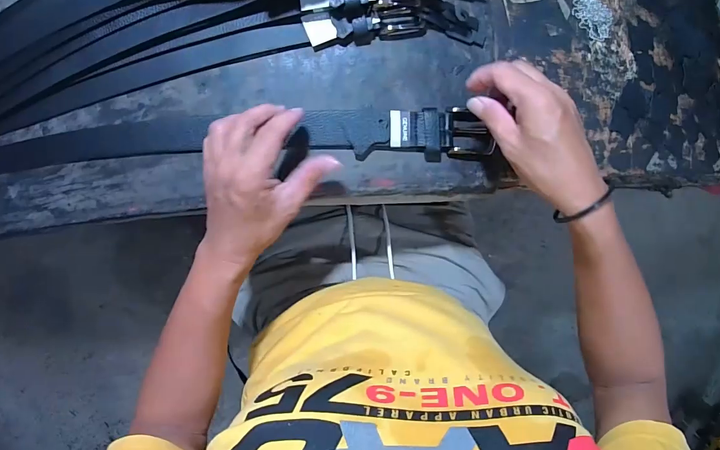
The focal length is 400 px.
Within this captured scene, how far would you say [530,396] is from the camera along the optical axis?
0.775 feet

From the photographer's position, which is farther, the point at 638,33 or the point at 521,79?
the point at 638,33

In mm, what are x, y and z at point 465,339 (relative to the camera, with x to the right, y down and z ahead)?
(89, 94, 313)

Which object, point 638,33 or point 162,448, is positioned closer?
point 162,448

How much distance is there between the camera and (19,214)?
0.36 metres

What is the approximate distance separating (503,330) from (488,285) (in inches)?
42.29

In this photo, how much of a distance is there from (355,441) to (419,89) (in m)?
0.31

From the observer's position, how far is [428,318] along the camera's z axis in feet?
1.12

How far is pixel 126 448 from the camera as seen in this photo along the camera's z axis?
235 mm

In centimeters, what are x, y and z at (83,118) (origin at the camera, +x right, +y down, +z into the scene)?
(-30.0, -12.0, 34.6)

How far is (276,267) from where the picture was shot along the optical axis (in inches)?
20.86

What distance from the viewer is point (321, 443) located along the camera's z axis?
0.652ft

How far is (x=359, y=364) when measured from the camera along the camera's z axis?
27.8cm

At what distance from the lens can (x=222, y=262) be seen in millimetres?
323

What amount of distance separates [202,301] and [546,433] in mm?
289

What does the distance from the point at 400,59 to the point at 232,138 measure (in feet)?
0.60

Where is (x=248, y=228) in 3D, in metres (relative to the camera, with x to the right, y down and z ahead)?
(-0.092, 0.003, 0.319)

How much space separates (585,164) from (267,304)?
1.403 feet

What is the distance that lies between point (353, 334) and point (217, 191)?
16.9 cm

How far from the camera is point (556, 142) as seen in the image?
0.26 metres
